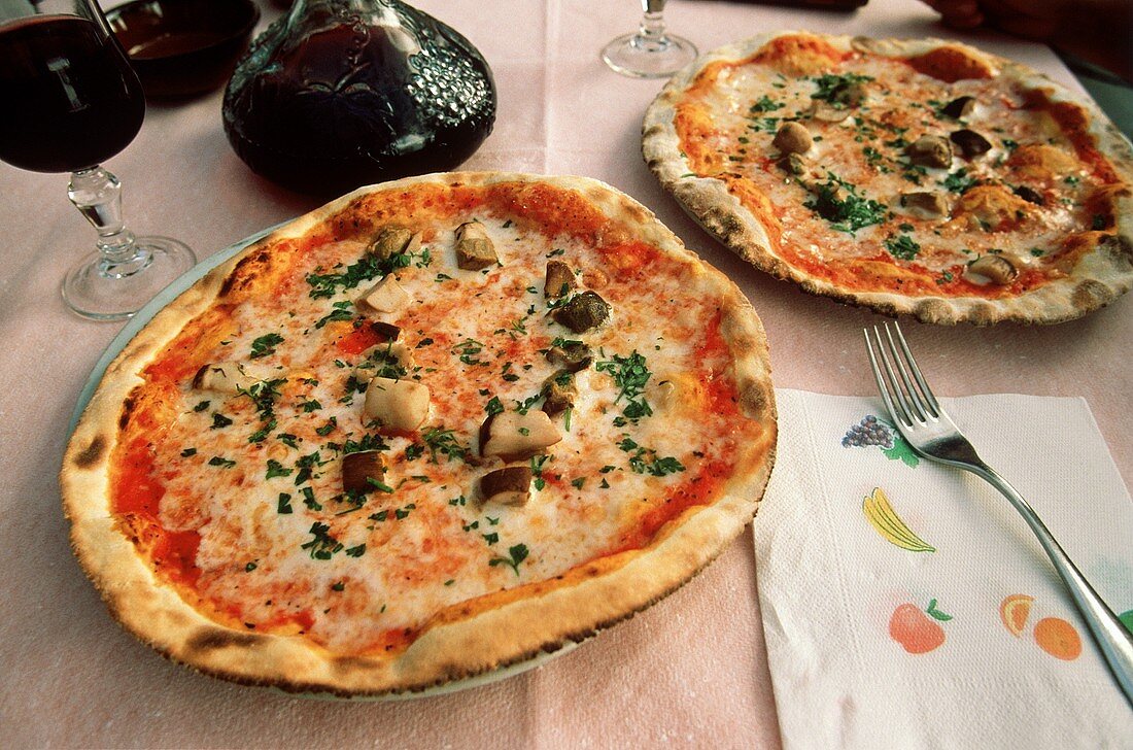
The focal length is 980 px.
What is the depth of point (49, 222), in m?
0.561
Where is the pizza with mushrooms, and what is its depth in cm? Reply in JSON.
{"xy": [423, 440], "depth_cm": 41.9}
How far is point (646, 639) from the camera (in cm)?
37.9
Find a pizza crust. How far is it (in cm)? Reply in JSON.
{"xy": [456, 626], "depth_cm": 34.5}
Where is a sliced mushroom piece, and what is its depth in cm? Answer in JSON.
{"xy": [517, 434], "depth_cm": 40.6}
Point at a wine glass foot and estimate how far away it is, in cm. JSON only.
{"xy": [125, 279], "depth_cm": 51.5}
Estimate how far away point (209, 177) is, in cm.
59.0
